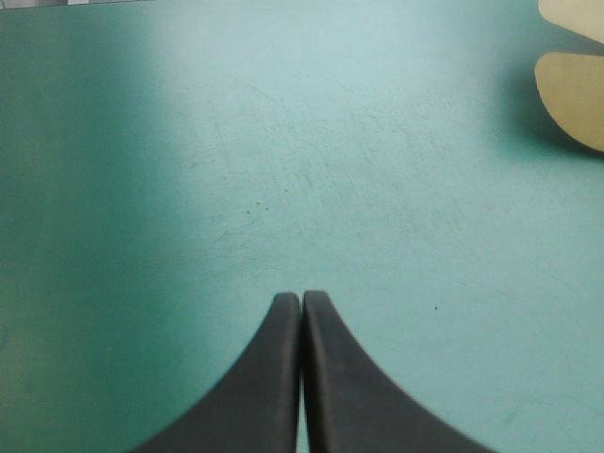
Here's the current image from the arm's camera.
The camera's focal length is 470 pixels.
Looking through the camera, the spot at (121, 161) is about 17 inches away.
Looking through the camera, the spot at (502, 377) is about 12 inches away.
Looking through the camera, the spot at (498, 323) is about 13 inches away.
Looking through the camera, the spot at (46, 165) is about 17 inches away.
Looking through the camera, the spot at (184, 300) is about 13 inches away.
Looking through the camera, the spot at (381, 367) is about 12 inches away.
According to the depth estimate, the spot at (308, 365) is 4 inches from the camera.
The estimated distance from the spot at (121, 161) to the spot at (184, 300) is 7 inches.
